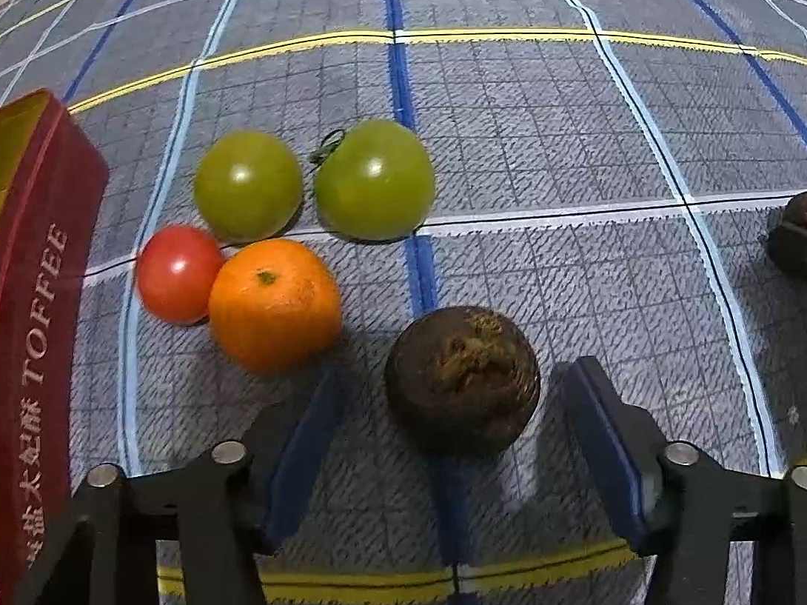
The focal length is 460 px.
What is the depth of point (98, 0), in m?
0.261
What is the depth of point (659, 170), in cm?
16.6
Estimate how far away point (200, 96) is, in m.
0.184
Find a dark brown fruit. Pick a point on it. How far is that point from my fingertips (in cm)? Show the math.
Where the fingertips would meet: pixel (451, 361), depth ≈ 13.1 cm
Dark brown fruit: pixel (463, 380), depth ≈ 10.1 cm
Forward = object depth - fingertip depth = 10.1 - 13.1 = -3.0 cm
Right of the fingertips ≈ 0.3 cm
Down from the fingertips ≈ -0.4 cm
Total distance = sqrt(forward^2 + right^2 + down^2) = sqrt((-3.0)^2 + 0.3^2 + (-0.4)^2) = 3.0 cm
